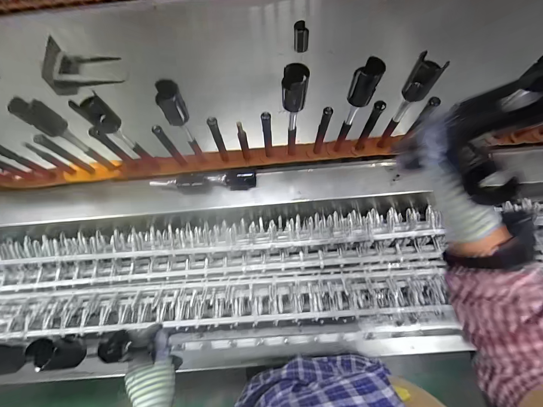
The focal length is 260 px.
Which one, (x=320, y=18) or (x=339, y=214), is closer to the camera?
(x=339, y=214)

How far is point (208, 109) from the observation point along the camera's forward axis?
110.7cm

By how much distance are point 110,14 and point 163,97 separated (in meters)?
0.76

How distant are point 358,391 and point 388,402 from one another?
29 mm

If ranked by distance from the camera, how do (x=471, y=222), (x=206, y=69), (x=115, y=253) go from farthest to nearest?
1. (x=206, y=69)
2. (x=115, y=253)
3. (x=471, y=222)

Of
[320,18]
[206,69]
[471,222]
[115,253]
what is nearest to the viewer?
[471,222]

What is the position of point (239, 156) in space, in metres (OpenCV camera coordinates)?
(-0.073, -0.107, 0.585)

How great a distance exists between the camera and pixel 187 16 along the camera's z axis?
88.6 centimetres

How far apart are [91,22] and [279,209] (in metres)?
0.92

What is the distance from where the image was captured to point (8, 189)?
0.64 m

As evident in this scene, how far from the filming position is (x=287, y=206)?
26.56 inches

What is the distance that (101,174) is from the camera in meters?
0.61

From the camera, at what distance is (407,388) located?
0.26 m

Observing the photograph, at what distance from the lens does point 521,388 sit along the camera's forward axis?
0.27 meters

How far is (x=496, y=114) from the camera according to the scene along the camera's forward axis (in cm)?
57.5

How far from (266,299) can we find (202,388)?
3.229ft

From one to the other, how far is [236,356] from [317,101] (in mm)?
890

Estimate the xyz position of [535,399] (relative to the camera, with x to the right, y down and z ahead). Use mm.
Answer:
(279, 207, 270)

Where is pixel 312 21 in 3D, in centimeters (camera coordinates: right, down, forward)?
(13.7, -61.6, 86.3)

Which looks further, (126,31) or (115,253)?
(126,31)

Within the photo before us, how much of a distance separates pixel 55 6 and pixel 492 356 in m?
1.38

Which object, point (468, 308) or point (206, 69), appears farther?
point (206, 69)

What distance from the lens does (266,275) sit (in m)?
0.63
